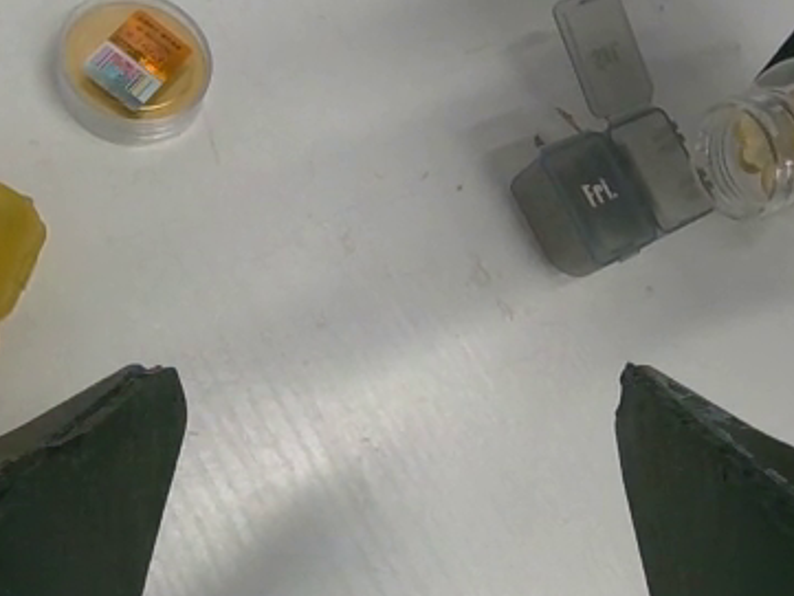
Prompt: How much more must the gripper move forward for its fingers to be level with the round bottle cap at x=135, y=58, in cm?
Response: About 10.5 centimeters.

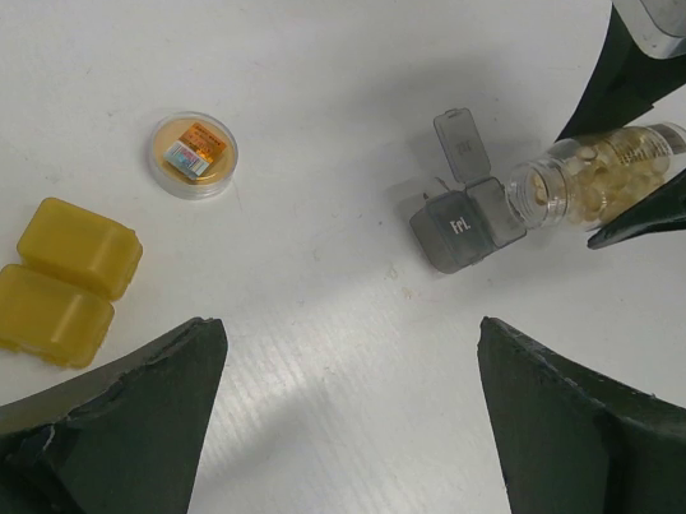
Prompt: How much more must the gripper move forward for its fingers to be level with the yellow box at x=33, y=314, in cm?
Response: About 1.7 centimeters.

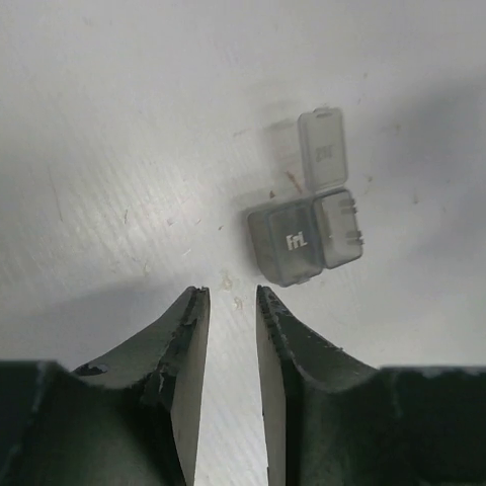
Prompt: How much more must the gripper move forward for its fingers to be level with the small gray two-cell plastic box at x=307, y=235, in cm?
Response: About 5.0 centimeters.

